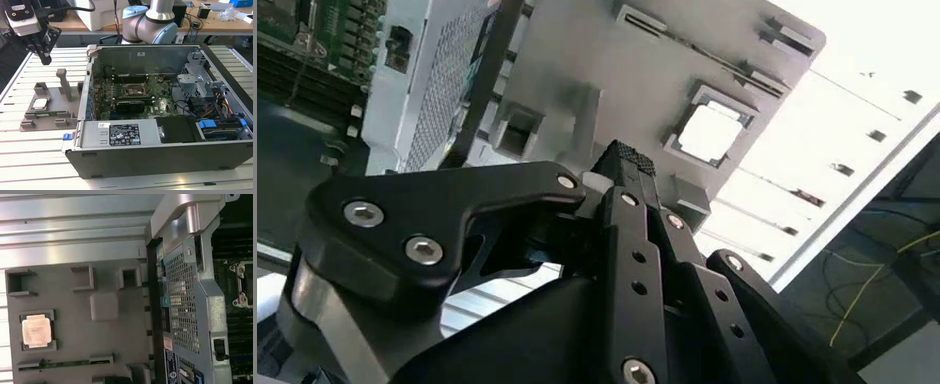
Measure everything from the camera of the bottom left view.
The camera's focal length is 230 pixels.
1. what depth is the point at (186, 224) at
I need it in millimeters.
Its depth is about 245mm.
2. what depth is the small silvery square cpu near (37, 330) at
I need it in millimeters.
Its depth is about 336mm.
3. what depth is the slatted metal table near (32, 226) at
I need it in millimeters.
Its depth is about 370mm.
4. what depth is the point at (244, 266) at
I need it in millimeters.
Its depth is about 387mm.
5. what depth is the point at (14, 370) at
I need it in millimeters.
Its depth is about 339mm.
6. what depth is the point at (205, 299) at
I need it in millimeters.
Its depth is about 219mm.
